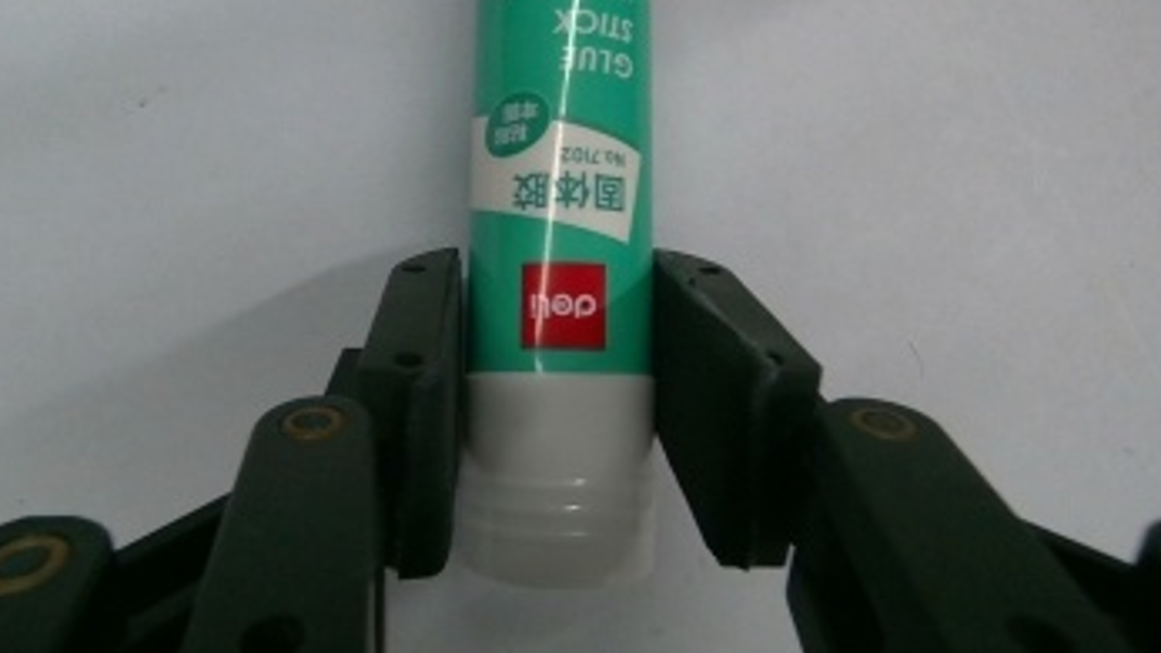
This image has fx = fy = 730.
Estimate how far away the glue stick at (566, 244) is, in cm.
9.1
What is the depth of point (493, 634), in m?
0.11
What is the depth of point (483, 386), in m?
0.09
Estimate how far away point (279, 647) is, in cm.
5.0
